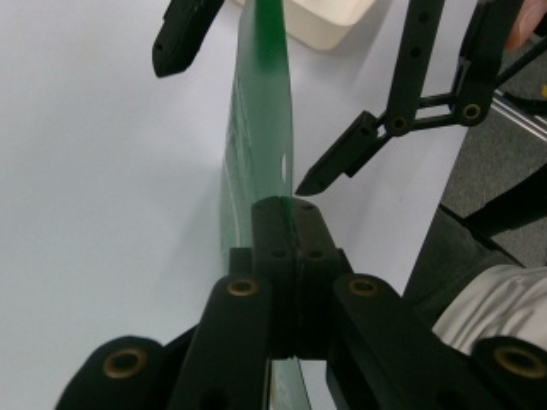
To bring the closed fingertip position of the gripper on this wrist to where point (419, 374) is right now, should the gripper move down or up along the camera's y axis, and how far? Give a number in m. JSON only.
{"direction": "down", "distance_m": 0.017}

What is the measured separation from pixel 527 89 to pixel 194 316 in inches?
62.36

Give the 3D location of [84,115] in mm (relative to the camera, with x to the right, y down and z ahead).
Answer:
(-155, -74, 291)

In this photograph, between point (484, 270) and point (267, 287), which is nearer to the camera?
point (267, 287)

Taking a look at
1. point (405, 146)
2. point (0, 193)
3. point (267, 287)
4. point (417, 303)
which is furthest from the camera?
point (417, 303)

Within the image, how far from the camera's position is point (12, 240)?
0.840ft

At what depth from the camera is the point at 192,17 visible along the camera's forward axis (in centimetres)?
14.4

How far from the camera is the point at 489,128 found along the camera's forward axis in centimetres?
132.3

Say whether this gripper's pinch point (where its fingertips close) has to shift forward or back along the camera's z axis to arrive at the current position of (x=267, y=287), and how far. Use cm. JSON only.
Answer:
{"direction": "back", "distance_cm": 4.0}

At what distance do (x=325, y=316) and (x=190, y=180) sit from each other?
0.796 feet

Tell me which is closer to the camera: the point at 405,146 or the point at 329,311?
the point at 329,311

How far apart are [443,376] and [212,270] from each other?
0.253m

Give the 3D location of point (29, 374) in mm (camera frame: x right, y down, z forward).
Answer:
(-169, 118, 242)

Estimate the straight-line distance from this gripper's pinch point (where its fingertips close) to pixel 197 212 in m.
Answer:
0.199

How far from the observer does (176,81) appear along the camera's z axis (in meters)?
0.322

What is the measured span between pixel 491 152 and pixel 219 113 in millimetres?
1252

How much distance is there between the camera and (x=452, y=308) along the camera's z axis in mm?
460

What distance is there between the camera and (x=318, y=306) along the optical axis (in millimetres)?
82

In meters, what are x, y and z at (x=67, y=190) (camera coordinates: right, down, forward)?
(-0.160, -0.011, 0.275)

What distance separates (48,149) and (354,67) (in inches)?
11.56

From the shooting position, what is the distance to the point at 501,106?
1.344 meters

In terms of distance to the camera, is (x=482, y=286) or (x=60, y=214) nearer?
(x=60, y=214)

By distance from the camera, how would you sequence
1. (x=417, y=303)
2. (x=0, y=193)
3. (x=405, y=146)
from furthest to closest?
(x=417, y=303)
(x=405, y=146)
(x=0, y=193)

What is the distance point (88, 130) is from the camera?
0.289 m

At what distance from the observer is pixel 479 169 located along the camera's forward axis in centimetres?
127.2

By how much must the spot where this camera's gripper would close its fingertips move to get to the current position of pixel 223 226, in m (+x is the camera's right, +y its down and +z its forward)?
(-0.043, 0.011, 0.184)

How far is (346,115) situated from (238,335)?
332mm
